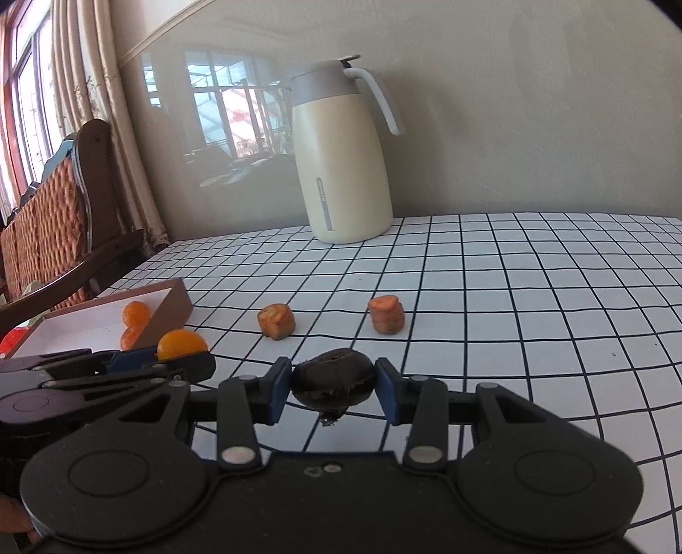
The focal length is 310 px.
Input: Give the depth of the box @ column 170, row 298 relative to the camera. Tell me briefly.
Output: 32.9 centimeters.
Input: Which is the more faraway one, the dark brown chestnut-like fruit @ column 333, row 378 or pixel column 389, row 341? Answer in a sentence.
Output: It's pixel column 389, row 341.
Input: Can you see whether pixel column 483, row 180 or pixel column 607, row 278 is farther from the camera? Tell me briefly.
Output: Pixel column 483, row 180, by depth.
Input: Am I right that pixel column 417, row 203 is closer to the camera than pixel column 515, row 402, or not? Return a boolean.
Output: false
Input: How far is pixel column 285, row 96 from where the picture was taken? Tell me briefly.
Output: Roughly 50.7 centimeters from the viewpoint.
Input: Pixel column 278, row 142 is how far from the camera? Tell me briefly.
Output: Somewhere near 55.9 centimeters.
